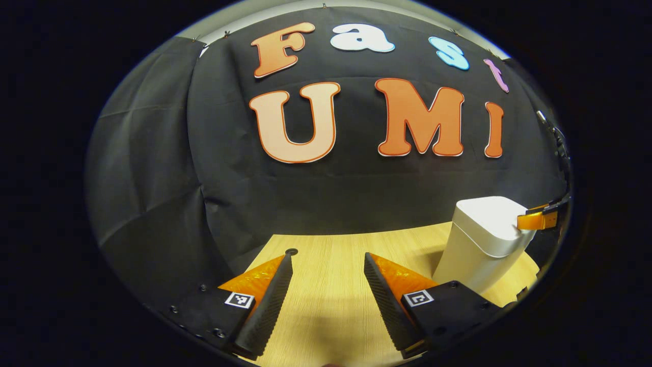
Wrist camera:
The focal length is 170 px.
nearest to cam (pixel (x=384, y=297)|pixel (x=233, y=233)) = pixel (x=384, y=297)
lens-to-pixel (x=419, y=261) distance = 43.0 cm
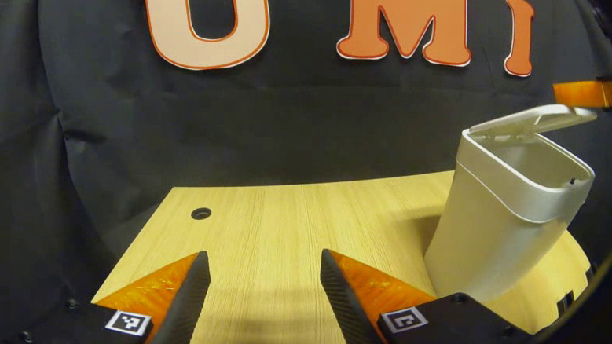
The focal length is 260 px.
nearest to cam (pixel (x=395, y=208)|pixel (x=161, y=107)) = pixel (x=161, y=107)
lens-to-pixel (x=109, y=82) distance = 40.2 cm
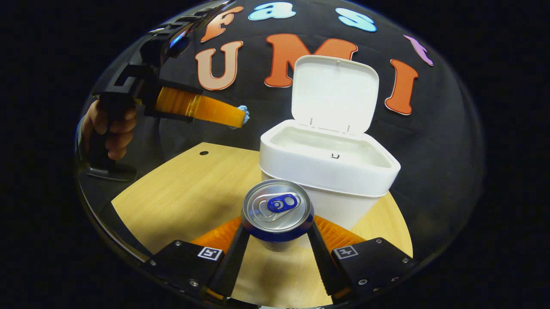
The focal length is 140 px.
nearest to cam (pixel (x=239, y=246)|pixel (x=349, y=221)) = pixel (x=239, y=246)
lens-to-pixel (x=291, y=131) distance = 31.5 cm
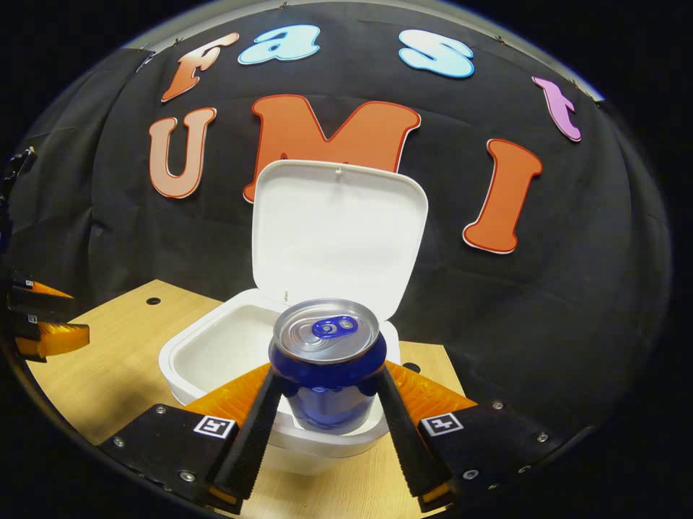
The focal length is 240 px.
nearest to cam (pixel (x=275, y=407)|pixel (x=154, y=367)) = pixel (x=275, y=407)
lens-to-pixel (x=497, y=282) distance = 49.8 cm
